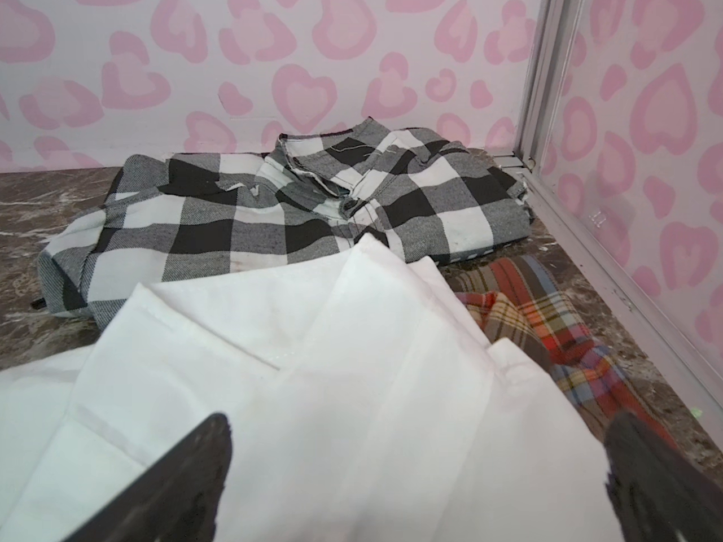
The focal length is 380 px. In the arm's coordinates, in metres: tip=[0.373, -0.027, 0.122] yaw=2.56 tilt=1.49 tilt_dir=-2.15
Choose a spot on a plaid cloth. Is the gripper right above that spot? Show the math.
Plaid cloth: pixel (547, 324)
Where the gripper would land: (414, 504)
Error right in the picture ≈ 0.085 m
Error up in the picture ≈ 0.120 m
Picture right, in the arm's axes = (cos(yaw), sin(yaw)) = (cos(2.56), sin(2.56)) = (-0.836, 0.549)
Picture up, in the arm's axes = (-sin(yaw), cos(yaw)) = (-0.549, -0.836)
Move = error right × picture right + error up × picture up = 0.085 × (-0.836, 0.549) + 0.120 × (-0.549, -0.836) = (-0.137, -0.054) m
New position = tip + move = (0.373, -0.027) + (-0.137, -0.054) = (0.236, -0.081) m
Distance to move = √((-0.137)² + (-0.054)²) = 0.147 m
Lined up (within 0.02 m)? 0.147 ≥ 0.02, so no
